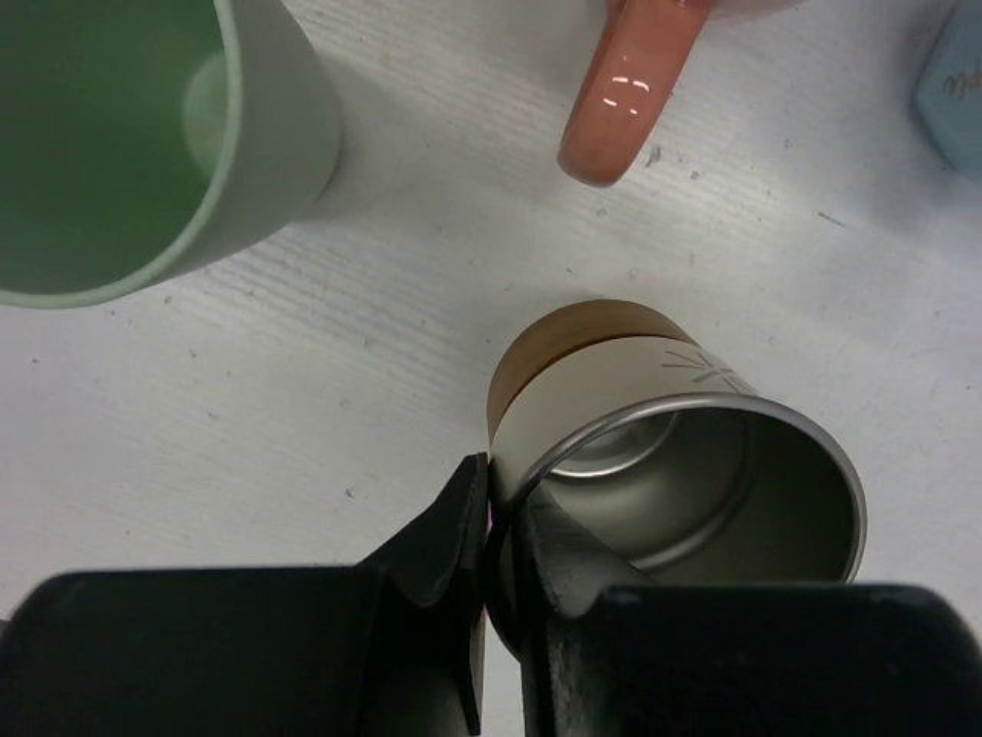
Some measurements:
[request] Nearer to the end effector: the matte mint green cup at <172, 129> or the handle at <649, 37>?
[reply] the handle
